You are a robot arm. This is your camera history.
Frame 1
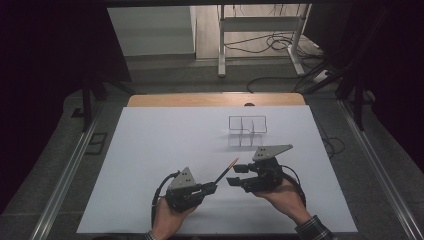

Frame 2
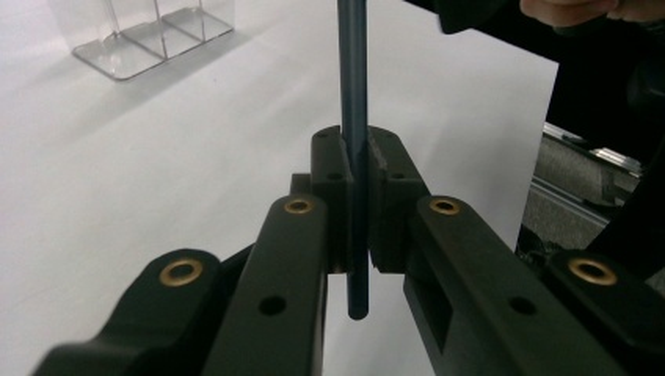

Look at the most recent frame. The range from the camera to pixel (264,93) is 275mm.
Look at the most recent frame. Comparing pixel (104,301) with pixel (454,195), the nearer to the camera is pixel (104,301).
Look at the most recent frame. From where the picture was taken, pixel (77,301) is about 157mm away.
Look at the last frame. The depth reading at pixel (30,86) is 234mm.
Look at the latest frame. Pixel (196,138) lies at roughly 232mm from the camera.
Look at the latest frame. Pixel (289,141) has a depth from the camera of 247mm.
